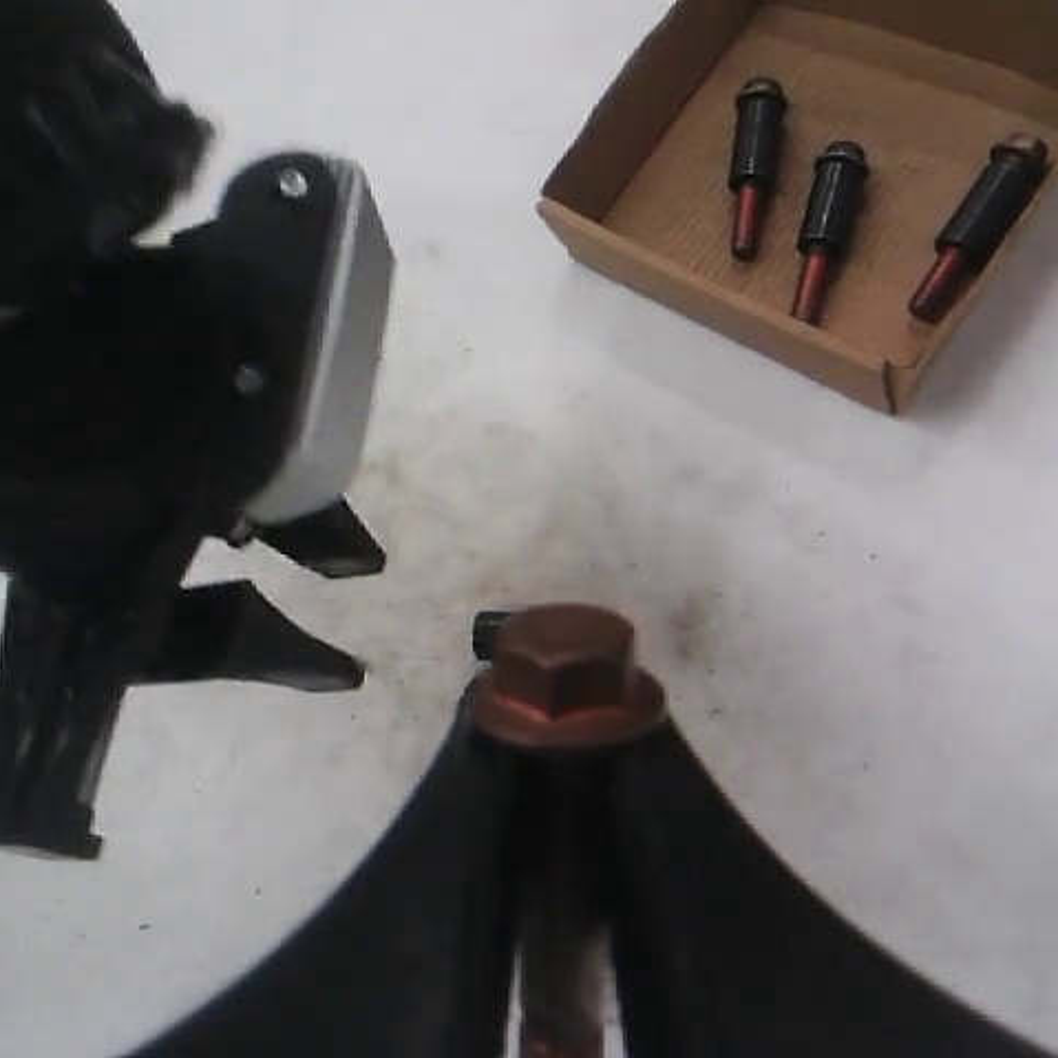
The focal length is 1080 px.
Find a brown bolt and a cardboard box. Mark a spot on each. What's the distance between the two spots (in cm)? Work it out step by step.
Brown bolt: pixel (566, 683), depth: about 10.1 cm
Cardboard box: pixel (928, 80), depth: about 42.5 cm
Offset across the image: about 22.4 cm
Depth offset = 42.5 - 10.1 = 32.4 cm
Distance = sqrt(offset across the image^2 + depth offset^2) = sqrt(22.4^2 + 32.4^2) = 39.4 cm
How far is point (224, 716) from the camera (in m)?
0.421
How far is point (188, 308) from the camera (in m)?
0.207
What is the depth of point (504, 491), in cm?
41.8
